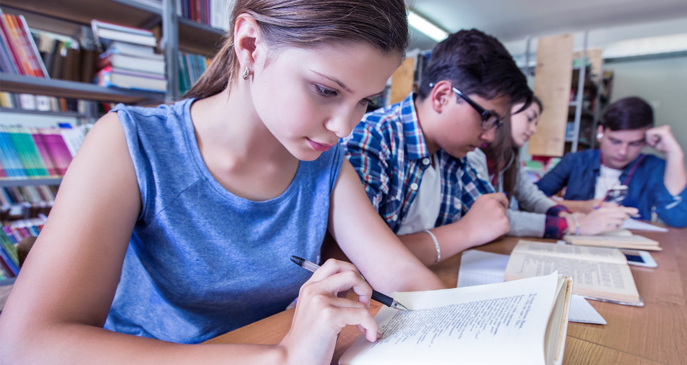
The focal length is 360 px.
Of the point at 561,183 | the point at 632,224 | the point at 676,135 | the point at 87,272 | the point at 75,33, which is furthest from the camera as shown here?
the point at 676,135

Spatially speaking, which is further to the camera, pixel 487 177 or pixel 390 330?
pixel 487 177

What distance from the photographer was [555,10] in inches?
195

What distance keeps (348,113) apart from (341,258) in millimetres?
392

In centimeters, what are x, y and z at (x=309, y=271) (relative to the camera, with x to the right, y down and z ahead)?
(-8, 20, 81)

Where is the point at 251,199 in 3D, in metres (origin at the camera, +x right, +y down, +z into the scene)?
(-0.19, 0.04, 0.75)

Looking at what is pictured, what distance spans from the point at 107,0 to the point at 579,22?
6081 millimetres

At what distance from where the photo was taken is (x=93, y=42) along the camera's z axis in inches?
82.7

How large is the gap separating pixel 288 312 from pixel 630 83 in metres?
7.11

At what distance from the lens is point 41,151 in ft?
5.77

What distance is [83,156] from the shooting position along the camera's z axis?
55 centimetres

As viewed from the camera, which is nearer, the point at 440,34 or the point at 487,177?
the point at 487,177

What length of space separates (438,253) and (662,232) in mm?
1310

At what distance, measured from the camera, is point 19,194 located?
217 centimetres

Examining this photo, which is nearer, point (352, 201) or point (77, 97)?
point (352, 201)

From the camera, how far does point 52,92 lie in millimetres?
1814

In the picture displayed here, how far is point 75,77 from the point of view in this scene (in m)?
1.81

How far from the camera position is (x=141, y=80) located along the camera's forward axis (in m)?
1.83

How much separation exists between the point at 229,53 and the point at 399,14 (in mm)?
348

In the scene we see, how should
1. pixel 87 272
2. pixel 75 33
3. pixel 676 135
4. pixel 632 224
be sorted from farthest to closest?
pixel 676 135, pixel 75 33, pixel 632 224, pixel 87 272

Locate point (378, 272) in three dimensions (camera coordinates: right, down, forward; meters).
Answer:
(0.07, 0.19, 0.76)

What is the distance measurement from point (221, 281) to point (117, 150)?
303mm

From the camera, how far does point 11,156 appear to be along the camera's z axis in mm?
1688
